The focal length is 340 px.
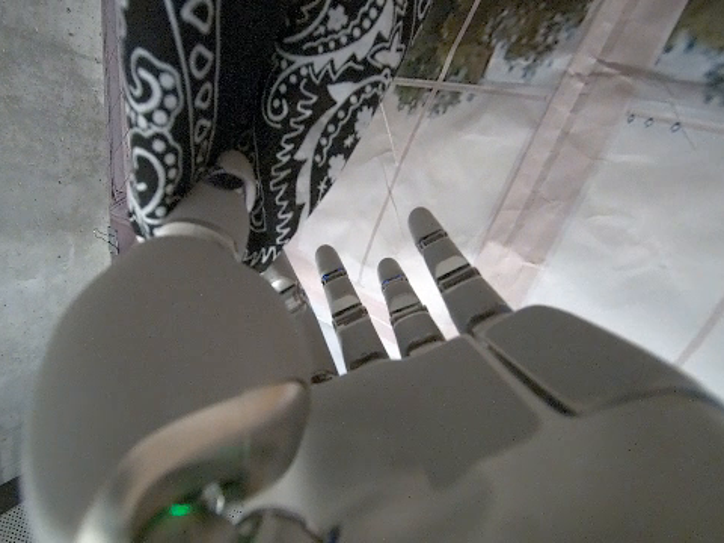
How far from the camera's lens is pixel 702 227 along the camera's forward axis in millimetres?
189

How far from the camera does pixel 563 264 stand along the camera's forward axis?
21.5 centimetres

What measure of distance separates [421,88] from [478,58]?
0.04 m

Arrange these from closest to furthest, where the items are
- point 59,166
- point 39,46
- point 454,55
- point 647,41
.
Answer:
point 647,41, point 454,55, point 39,46, point 59,166

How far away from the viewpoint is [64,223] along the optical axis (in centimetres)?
69.5

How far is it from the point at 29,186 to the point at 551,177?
88.9 cm

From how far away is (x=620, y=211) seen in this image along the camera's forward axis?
20.3cm

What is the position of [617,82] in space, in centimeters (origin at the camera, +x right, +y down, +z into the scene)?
(14.1, -9.7, 20.7)

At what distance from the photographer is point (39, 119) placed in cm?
59.3

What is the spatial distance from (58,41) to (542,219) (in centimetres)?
84.1

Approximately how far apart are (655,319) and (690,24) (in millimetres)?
141

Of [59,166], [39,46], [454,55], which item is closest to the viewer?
[454,55]

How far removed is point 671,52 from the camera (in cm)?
19.7

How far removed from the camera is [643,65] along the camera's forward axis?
20.2 centimetres

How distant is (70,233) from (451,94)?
2.860ft

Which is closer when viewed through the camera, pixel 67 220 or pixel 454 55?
pixel 454 55

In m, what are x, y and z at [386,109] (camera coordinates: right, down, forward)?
(0.019, -0.124, 0.287)

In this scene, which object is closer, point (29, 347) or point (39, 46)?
point (39, 46)

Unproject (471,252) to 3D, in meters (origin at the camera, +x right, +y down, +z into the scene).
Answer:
(0.073, -0.012, 0.240)

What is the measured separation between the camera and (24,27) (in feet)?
1.74

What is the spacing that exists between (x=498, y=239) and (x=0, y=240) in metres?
0.91

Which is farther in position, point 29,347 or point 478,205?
point 29,347

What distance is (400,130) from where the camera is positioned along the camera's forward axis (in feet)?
0.91
